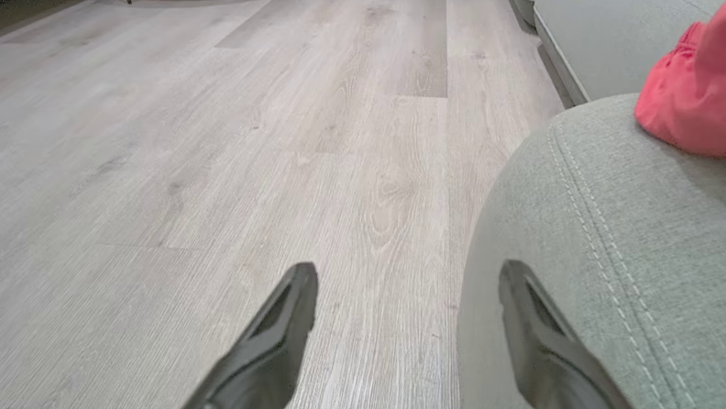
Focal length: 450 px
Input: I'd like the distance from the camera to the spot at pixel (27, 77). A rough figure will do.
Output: 135 cm
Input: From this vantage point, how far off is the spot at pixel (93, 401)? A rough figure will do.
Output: 54 cm
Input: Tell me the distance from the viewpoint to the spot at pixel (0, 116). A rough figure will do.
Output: 116 cm
